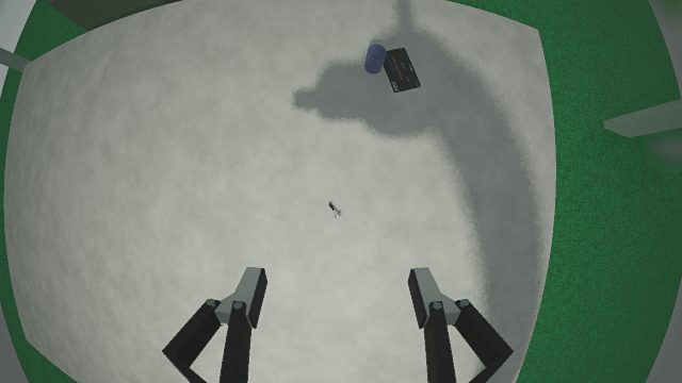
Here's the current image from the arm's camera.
The distance between the lens and the cylinder @ (x=374, y=59) is 392 millimetres.
The camera sees the surface at (x=128, y=156) at a depth of 443 millimetres.
In this image, the depth of the surface at (x=599, y=317) is roughly 1244 millimetres.
The 3D distance between the cylinder @ (x=374, y=59) and the surface at (x=530, y=357) comes to 1978 millimetres.
The surface at (x=128, y=156) and the card @ (x=400, y=70) sit about 574 millimetres from each other.
In camera coordinates, the card @ (x=400, y=70) has a depth of 446 millimetres.
The surface at (x=394, y=229) appears at a camera distance of 445 millimetres.
The estimated depth of the surface at (x=76, y=85) from the camera is 443 millimetres.
